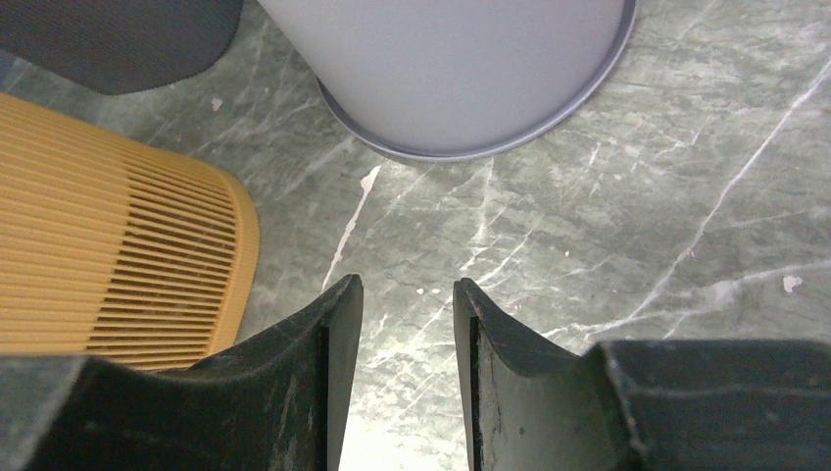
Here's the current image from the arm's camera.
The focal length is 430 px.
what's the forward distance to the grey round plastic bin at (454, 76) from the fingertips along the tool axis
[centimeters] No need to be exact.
For the fingertips to be even with the grey round plastic bin at (454, 76), the arm must advance 13 cm.
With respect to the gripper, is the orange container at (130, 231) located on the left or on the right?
Relative to my fingers, the orange container at (130, 231) is on my left.
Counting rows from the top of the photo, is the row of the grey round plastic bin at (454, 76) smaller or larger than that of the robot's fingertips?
The row number is smaller for the grey round plastic bin at (454, 76).
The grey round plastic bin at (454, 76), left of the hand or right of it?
In this image, the grey round plastic bin at (454, 76) sits on the gripper's right.
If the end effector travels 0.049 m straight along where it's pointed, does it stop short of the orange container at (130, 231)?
yes
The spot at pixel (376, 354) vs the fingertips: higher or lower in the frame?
The spot at pixel (376, 354) is lower in the frame.
